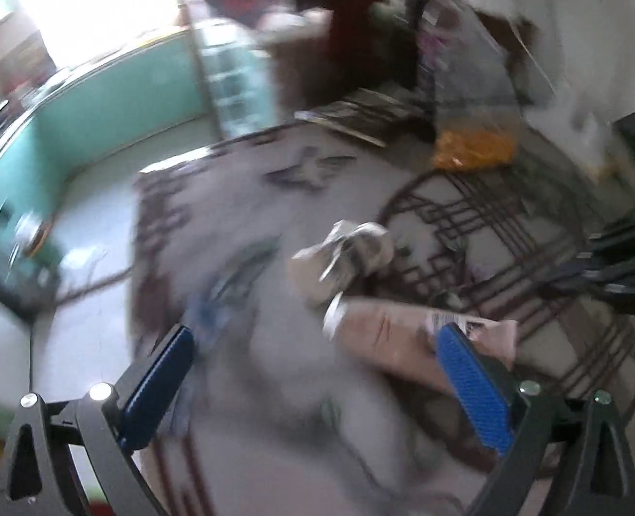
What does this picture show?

A blurry view past two blue-padded gripper jaws shows a patterned cloth or rug with a pinkish-brown packet, a crumpled wrapper and a clear bag of something orange on it, in a room with a green wall.

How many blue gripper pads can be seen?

There are two blue gripper pads.

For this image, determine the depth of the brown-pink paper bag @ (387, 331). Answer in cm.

21.1 centimeters.

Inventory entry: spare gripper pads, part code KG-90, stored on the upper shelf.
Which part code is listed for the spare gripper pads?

KG-90

